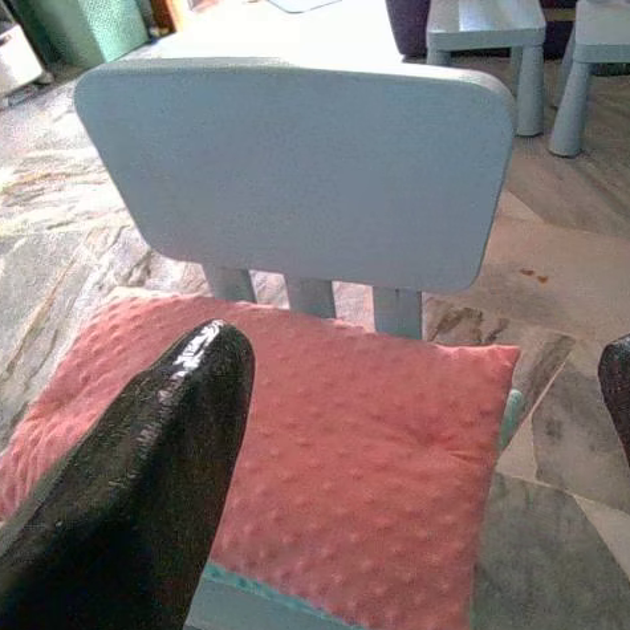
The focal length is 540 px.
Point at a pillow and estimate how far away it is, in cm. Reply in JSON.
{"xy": [345, 451], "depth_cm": 38.6}
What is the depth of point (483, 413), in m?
0.417
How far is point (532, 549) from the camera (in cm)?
76.5
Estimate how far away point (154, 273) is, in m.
1.243
